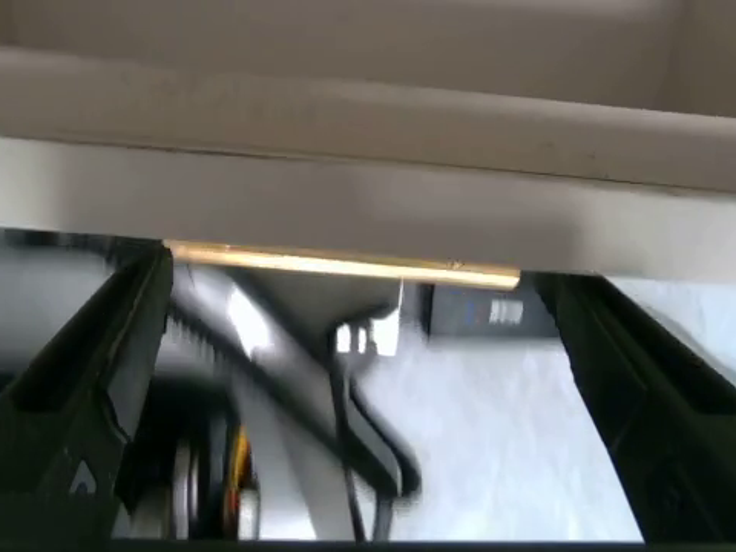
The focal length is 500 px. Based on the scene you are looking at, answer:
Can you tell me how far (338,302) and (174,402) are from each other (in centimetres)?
30.6

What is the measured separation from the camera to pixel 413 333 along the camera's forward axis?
30.04 inches

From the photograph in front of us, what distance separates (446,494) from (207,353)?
0.568m

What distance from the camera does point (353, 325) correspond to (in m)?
0.751

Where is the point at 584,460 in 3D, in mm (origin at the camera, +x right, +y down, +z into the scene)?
(350, 303, 852)

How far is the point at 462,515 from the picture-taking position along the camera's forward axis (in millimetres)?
871

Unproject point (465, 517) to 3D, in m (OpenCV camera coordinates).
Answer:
(0.162, 0.413, 0.871)

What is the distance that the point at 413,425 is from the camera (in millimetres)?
811

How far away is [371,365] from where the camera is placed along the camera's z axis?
773 mm

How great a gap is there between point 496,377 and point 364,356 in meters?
0.207

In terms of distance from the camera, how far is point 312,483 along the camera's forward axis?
521 millimetres

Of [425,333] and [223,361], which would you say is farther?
[425,333]

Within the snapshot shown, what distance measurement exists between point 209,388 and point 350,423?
0.149 meters

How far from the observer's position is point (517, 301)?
72.1 centimetres

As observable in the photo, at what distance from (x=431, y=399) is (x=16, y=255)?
598mm

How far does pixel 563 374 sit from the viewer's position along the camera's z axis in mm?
801

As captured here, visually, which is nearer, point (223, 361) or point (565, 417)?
point (223, 361)

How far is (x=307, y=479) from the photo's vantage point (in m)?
0.518

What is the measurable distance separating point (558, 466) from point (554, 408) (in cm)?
10.8

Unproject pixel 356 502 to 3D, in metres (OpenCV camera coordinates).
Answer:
(-0.014, 0.245, 0.542)
